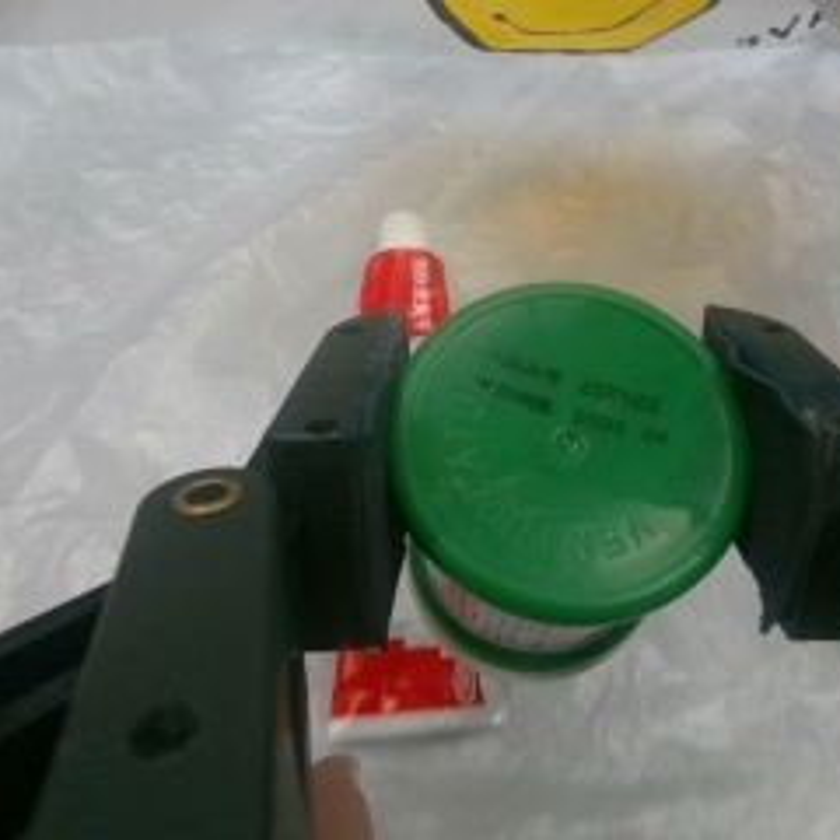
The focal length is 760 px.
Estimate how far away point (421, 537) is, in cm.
7.1
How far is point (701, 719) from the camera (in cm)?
15.3
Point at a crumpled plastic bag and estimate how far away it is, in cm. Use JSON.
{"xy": [36, 316], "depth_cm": 18.6}
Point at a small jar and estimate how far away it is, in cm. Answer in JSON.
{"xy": [568, 460], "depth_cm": 7.3}
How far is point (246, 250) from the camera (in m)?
0.208
